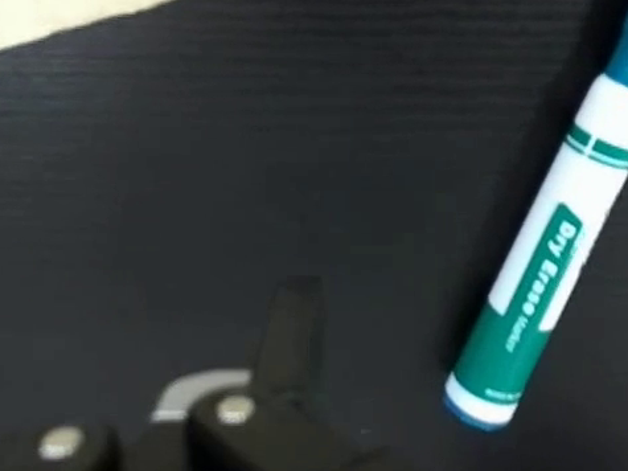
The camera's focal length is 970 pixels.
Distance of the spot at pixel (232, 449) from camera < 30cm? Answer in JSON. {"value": true}
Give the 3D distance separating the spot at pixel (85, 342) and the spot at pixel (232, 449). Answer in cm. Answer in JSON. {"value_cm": 17.2}
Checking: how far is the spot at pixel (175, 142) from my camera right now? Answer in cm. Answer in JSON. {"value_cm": 24.8}
